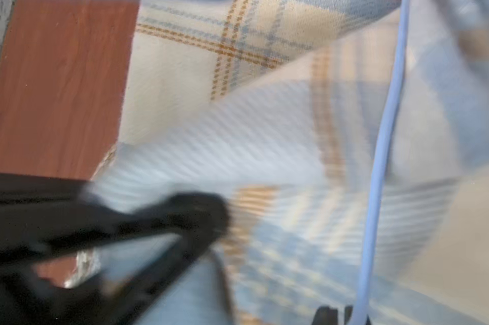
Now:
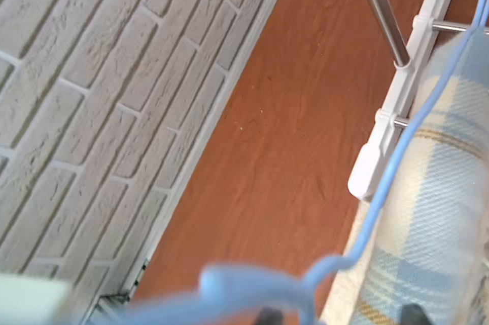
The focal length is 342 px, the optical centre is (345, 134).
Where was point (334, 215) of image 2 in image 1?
hidden
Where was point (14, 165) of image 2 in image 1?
out of view
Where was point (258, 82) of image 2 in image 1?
out of view
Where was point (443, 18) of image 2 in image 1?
out of view
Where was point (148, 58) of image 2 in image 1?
out of view
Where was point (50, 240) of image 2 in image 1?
out of view
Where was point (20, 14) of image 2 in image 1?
out of view
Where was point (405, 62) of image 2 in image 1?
out of view
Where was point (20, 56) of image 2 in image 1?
out of view
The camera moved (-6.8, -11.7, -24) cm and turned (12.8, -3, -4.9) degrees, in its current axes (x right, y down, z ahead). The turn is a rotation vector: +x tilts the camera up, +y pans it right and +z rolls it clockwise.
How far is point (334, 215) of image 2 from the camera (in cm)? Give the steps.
Match in image 1: hidden, so can't triangulate
Depth ≈ 53.2 cm
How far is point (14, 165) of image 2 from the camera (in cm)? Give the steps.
Match in image 1: out of view, so can't triangulate
Depth ≈ 50.0 cm
